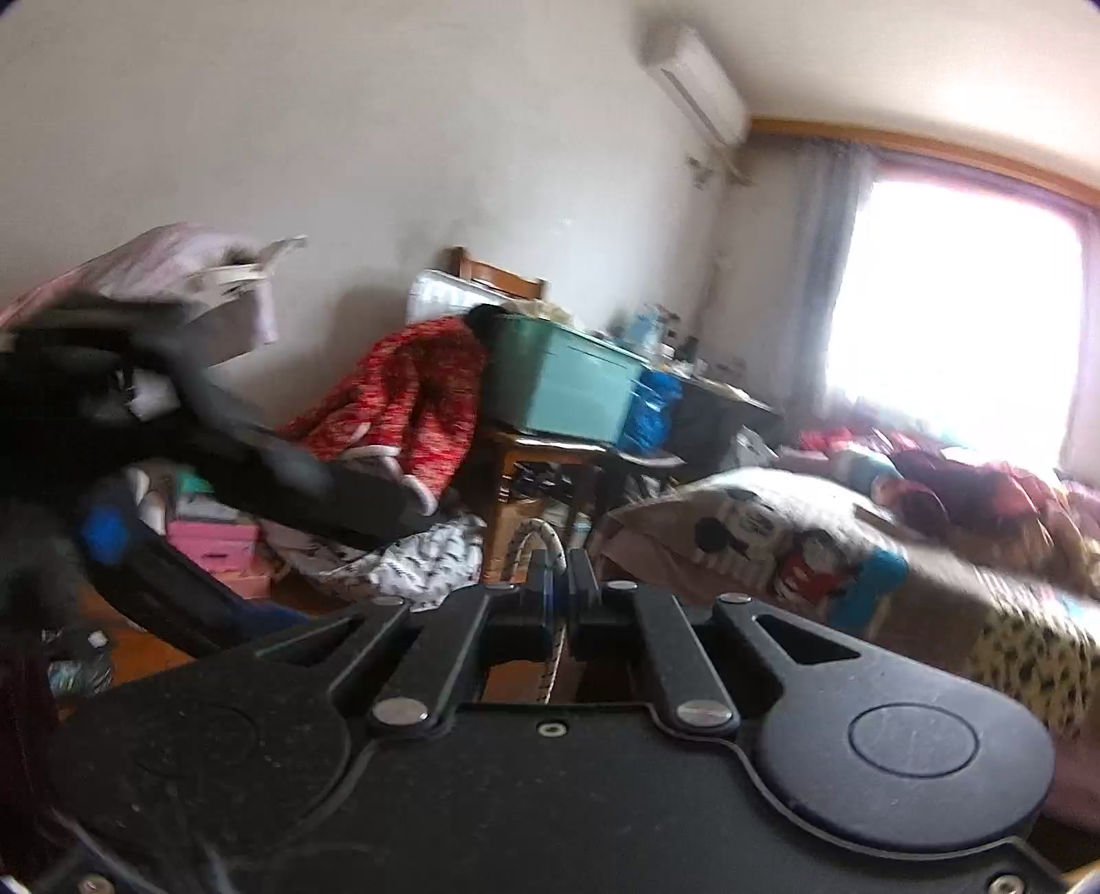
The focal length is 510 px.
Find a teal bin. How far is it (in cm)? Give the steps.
Pixel: (551, 379)
Endpoints: (538, 432), (574, 331)
Span in pixels = √((574 - 538)² + (432 - 331)²) = 107 px
True span ≈ 28.8 cm
Distance = focal length × true span / span in pixels = 510 × 28.8 / 107 = 137.3 cm
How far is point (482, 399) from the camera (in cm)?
139.0
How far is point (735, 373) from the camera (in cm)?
266.1
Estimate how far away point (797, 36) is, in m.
1.614
